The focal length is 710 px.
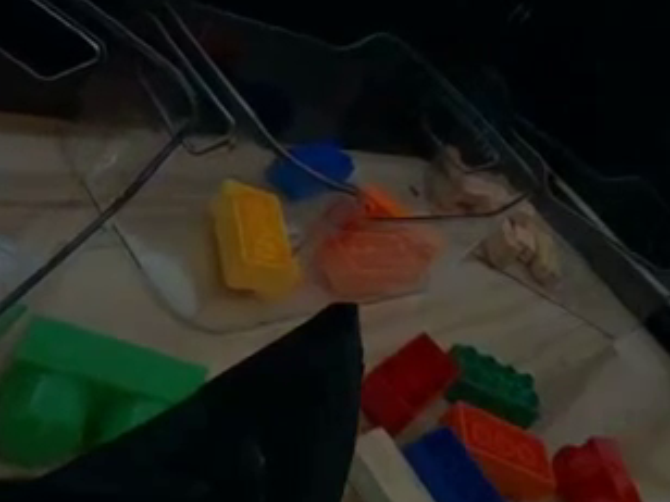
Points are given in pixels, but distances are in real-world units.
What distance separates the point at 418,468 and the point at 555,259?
0.413 meters

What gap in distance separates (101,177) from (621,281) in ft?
1.897

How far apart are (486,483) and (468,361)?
3.64 inches

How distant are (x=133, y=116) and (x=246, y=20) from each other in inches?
3.55

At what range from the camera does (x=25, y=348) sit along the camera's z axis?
26.8 centimetres

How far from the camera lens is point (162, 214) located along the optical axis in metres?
0.408

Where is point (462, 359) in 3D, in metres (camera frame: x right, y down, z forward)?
(0.078, 0.066, 0.428)

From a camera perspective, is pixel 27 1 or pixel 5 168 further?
pixel 5 168

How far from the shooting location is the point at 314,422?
84 millimetres

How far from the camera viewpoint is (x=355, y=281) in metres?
0.451

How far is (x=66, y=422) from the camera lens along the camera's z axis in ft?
0.868

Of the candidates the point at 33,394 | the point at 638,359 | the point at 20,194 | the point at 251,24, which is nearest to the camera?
the point at 33,394

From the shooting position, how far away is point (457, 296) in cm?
54.2

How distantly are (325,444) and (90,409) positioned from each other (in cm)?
20.7

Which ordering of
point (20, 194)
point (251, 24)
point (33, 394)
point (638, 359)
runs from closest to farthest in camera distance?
point (33, 394) < point (20, 194) < point (251, 24) < point (638, 359)

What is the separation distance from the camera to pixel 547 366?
0.541m

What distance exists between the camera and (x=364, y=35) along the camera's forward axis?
0.522 metres

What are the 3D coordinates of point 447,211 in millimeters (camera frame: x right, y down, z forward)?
(104, -36, 644)

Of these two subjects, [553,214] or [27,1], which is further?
[553,214]

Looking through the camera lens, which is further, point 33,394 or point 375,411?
point 375,411

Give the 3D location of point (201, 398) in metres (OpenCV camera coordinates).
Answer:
(-0.013, 0.015, 0.077)

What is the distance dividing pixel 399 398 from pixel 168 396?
137 millimetres

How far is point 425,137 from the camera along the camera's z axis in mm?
658
